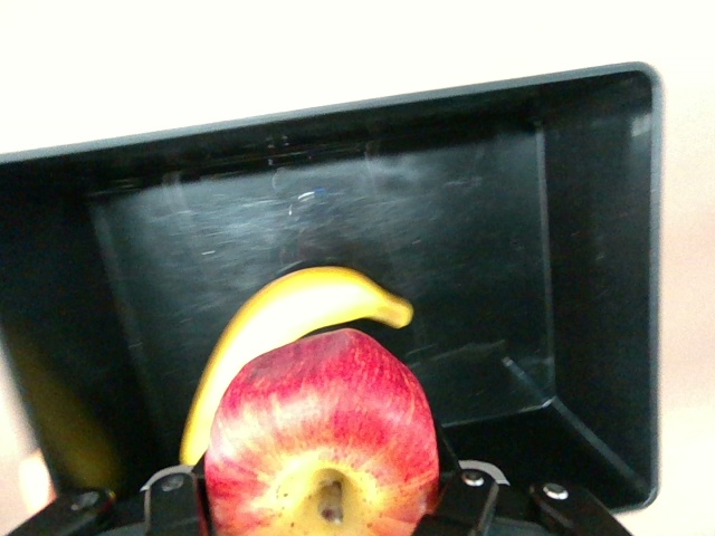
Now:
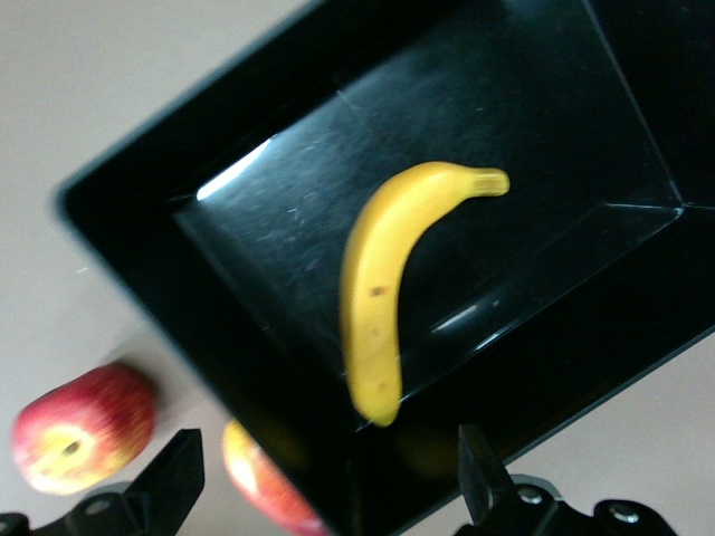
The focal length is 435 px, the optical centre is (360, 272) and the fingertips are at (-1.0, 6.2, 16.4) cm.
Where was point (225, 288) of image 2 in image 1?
[109, 294]
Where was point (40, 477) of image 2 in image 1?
out of view
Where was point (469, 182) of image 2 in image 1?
[374, 305]
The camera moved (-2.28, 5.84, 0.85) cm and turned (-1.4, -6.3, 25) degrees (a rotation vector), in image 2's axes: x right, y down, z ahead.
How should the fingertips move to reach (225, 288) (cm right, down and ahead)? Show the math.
Same point in image 1: (109, 294)
Lens distortion: small
Corrected for the turn = (109, 294) rotated by (1.4, 6.3, -25) degrees = (197, 371)
Parallax in y = 371 - 288 = 83 px
Pixels from centre = 371 - 272 = 99 px
Depth = (focal length * move down - pixels from centre * move ahead) / parallax = (435 * 5.84 - 99 * 0.85) / 83 = (2540.4 - 84.15) / 83 = 2456.25 / 83 = 29.6 cm
Right of the camera = (x - centre x) * depth / focal length = (225 - 360) * 29.6 / 435 = -9.2 cm
Down from the camera = (y - centre y) * depth / focal length = (288 - 272) * 29.6 / 435 = 1.1 cm
Offset = (right, down, depth) - fingertips = (-9.2, 1.1, 29.6) - (-1.0, 6.2, 16.4) = (-8.2, -5.1, 13.2) cm
Between the fingers? no
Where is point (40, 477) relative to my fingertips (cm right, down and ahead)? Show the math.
Same point in image 1: out of view, so can't triangulate
Estimated depth ≈ 25.5 cm
Right of the camera ≈ -19.0 cm
Down from the camera ≈ 12.1 cm
Offset = (right, down, depth) - fingertips = (-19.0, 12.1, 25.5) - (-1.0, 6.2, 16.4) = (-18.0, 5.9, 9.1) cm
Between the fingers? no
